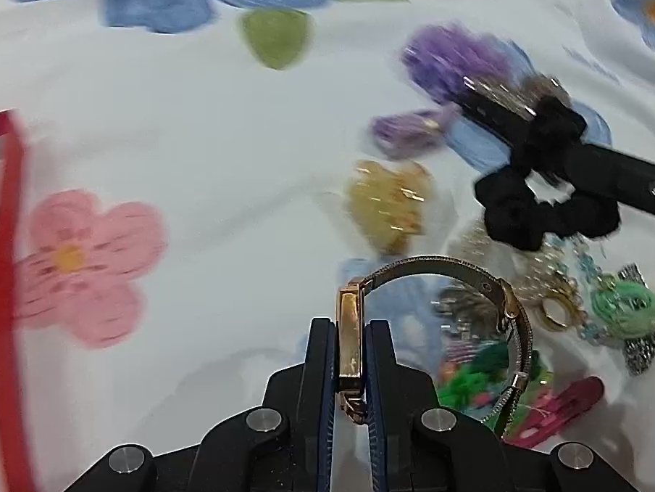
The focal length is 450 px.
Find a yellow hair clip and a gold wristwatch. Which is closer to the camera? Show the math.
Yellow hair clip: pixel (390, 200), depth ≈ 20.6 cm
Gold wristwatch: pixel (351, 338), depth ≈ 11.5 cm
Comparison: 11.5 < 20.6
Answer: gold wristwatch
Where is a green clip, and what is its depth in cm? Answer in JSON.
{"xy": [630, 309], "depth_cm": 21.6}
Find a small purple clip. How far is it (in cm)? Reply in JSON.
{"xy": [412, 131], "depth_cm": 24.0}
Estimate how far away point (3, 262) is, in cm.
14.8
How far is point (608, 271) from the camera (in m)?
0.244
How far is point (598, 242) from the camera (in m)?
0.255
